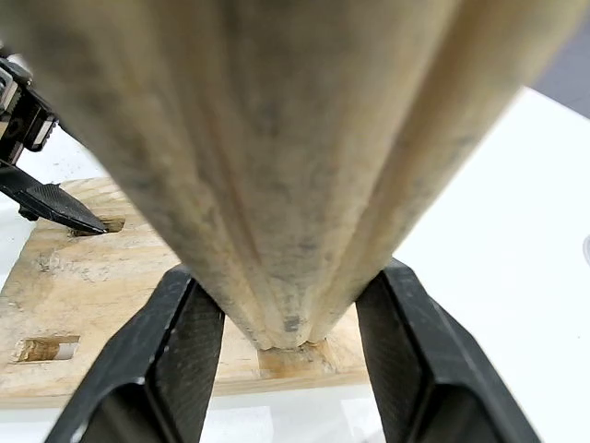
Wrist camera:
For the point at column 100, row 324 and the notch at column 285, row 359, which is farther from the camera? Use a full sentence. Depth comparison of the point at column 100, row 324 and the notch at column 285, row 359: the farther is the point at column 100, row 324.
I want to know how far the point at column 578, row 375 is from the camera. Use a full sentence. The range from the camera to the point at column 578, row 375 is 142 millimetres.
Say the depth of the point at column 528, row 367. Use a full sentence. The camera is separated from the point at column 528, row 367 by 146 millimetres.
